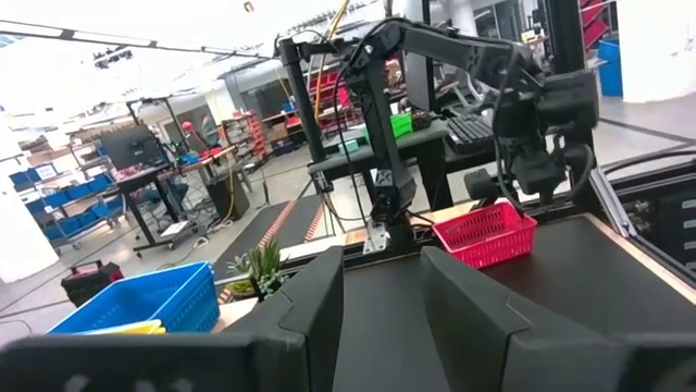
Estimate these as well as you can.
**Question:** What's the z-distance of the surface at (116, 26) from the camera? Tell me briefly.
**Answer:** Somewhere near 400 centimeters.

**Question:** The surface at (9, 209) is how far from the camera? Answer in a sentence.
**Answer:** I'd say 423 centimeters.

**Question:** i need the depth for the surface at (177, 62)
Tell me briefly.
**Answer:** 498 centimeters.

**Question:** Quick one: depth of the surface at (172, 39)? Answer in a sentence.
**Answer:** The surface at (172, 39) sits about 445 centimeters away.

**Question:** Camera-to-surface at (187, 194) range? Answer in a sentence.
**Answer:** That's 490 centimeters.

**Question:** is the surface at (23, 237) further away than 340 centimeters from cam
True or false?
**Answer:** True

